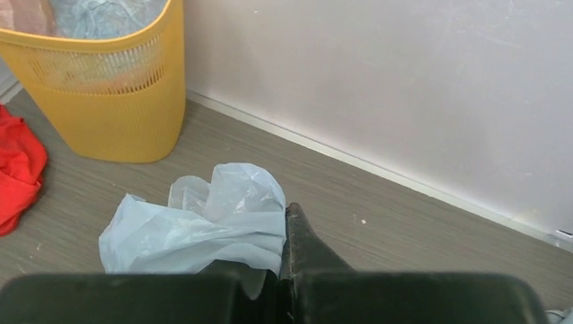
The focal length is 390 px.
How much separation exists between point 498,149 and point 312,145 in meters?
0.33

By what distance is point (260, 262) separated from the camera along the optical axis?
87 millimetres

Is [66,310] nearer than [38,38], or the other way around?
[66,310]

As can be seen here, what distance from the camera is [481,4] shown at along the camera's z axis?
1.549 feet

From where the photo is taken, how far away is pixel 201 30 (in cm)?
68.1

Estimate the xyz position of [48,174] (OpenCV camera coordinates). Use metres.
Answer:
(-0.412, 0.022, 0.669)

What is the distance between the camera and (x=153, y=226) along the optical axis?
123 millimetres

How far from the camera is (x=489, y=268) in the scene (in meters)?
0.67

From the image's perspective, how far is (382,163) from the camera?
75.9cm

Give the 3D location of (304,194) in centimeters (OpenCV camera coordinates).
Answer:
(3.2, 5.9, 71.0)

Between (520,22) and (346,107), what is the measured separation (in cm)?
29.3

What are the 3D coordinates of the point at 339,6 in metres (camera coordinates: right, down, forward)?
(0.076, -0.220, 0.547)

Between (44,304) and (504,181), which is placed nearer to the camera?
(44,304)

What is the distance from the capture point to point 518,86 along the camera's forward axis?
531 mm

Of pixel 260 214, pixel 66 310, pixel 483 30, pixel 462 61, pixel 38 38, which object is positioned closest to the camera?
pixel 66 310

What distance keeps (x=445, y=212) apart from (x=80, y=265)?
633 millimetres

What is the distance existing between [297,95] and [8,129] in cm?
50.6

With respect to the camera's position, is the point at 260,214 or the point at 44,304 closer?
the point at 44,304

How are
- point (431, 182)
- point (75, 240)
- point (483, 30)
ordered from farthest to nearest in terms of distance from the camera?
point (431, 182), point (75, 240), point (483, 30)

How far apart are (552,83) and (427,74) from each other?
161 mm

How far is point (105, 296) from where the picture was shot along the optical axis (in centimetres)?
3.3

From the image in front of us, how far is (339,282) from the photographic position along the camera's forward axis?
0.03 meters

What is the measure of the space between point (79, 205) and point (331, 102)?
0.46 m
